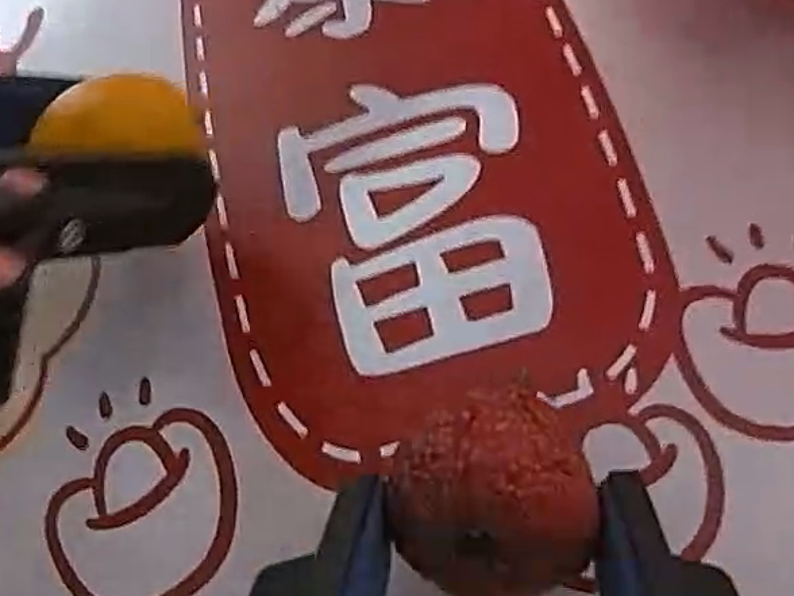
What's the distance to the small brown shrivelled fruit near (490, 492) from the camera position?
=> 4.2 inches
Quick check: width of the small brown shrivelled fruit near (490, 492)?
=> 1.2 inches
